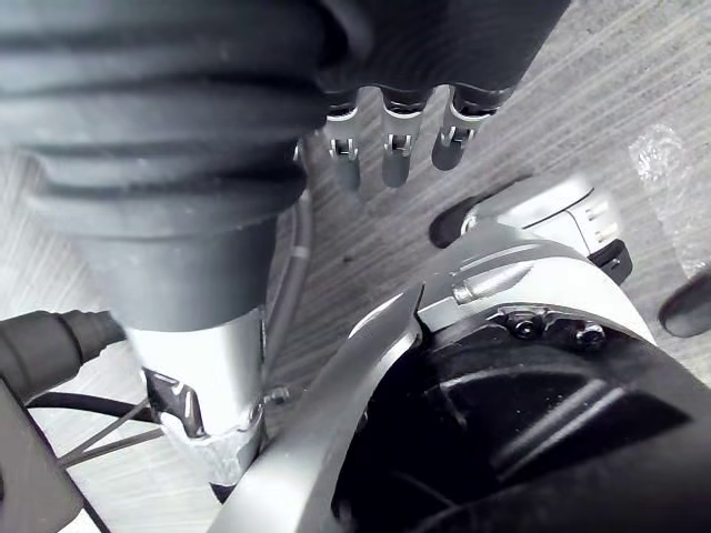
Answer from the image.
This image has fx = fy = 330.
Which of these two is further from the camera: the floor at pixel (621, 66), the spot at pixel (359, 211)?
The spot at pixel (359, 211)
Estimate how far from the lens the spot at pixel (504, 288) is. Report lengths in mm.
162 millimetres
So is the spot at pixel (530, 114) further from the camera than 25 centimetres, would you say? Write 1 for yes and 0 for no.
1
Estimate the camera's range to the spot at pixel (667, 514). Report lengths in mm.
81 millimetres
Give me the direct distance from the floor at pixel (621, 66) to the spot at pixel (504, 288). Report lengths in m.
0.518 metres
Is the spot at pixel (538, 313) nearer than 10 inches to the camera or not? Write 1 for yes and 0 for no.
1
